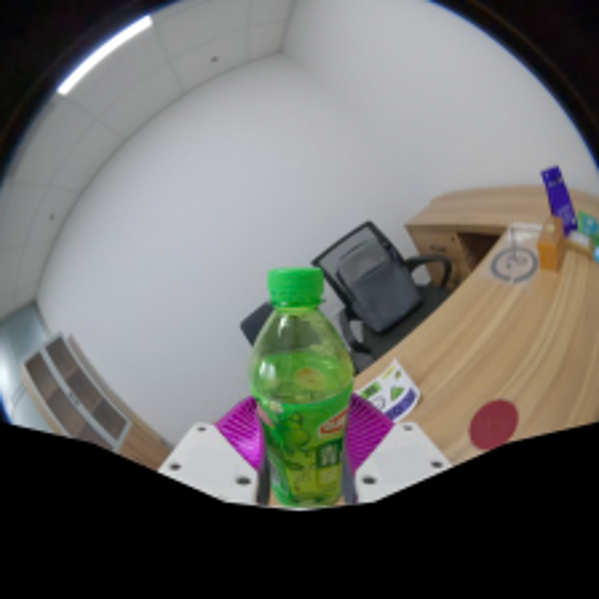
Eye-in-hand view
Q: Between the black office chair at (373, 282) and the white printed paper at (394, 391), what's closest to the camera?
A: The white printed paper.
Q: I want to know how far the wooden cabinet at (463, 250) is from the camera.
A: 839 millimeters.
